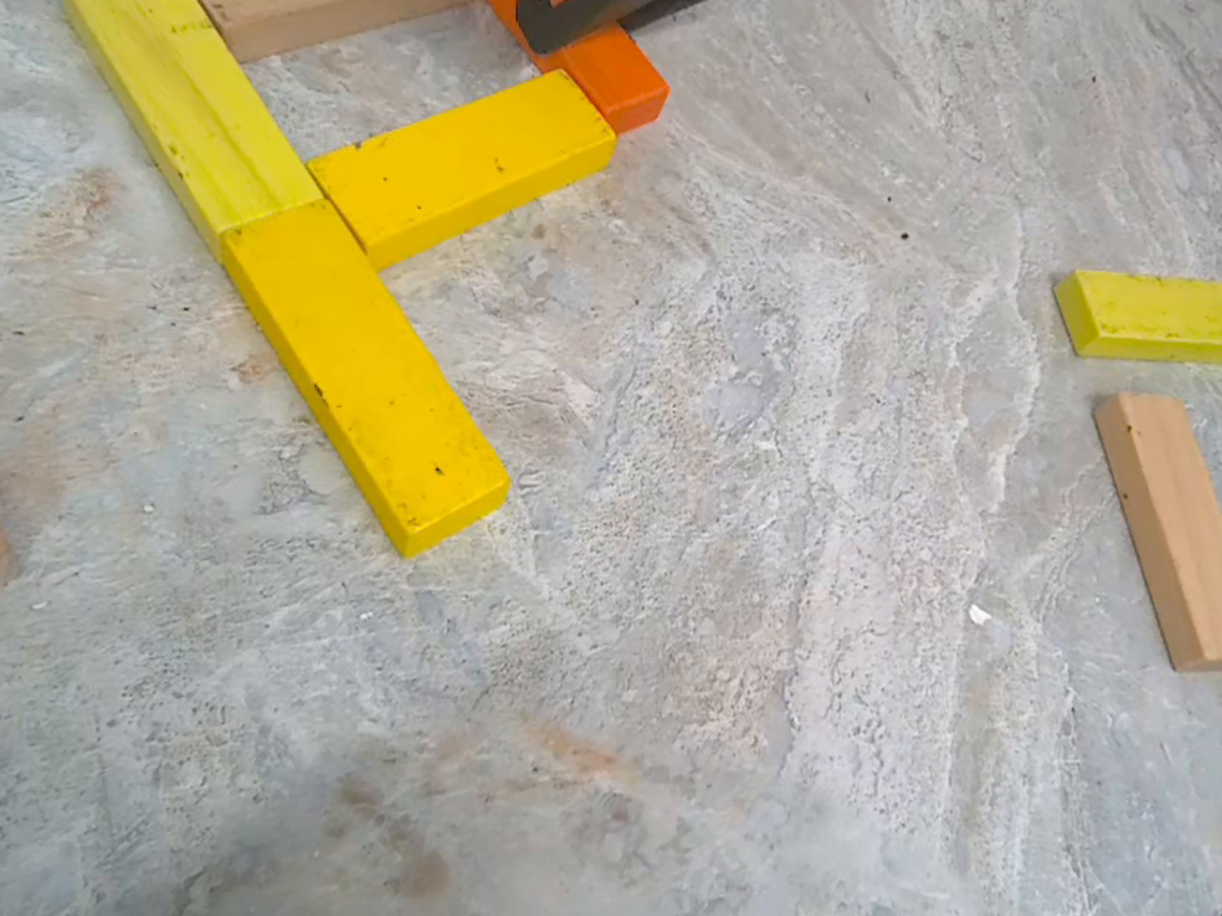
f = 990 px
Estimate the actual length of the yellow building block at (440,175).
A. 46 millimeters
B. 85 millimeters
B
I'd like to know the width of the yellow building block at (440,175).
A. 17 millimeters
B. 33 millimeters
B
